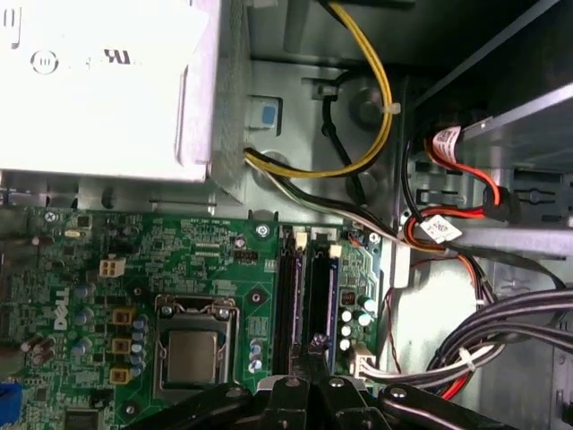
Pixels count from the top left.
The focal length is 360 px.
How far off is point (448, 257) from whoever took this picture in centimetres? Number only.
24.7

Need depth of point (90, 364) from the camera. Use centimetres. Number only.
22.1

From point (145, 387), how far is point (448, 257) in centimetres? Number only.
21.9

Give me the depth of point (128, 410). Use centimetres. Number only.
22.2

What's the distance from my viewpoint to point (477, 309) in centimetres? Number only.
19.6

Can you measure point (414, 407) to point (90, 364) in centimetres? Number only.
20.7

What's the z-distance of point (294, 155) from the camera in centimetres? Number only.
24.1

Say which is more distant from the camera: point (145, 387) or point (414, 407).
point (145, 387)

